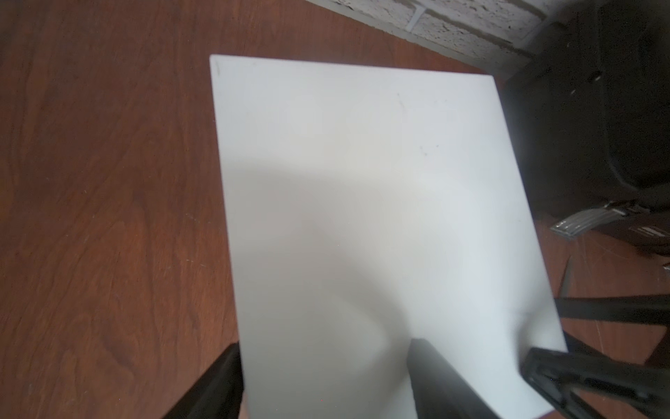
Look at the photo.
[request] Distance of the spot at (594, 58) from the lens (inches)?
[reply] It's roughly 9.9in from the lens.
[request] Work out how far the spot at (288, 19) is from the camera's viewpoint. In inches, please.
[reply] 10.7in, roughly.
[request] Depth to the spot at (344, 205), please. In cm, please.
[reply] The depth is 9.3cm.
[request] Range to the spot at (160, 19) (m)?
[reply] I'd estimate 0.227m.
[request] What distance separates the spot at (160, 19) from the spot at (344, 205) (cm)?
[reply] They're about 27.8cm apart.
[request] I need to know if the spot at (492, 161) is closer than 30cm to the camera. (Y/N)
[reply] Y
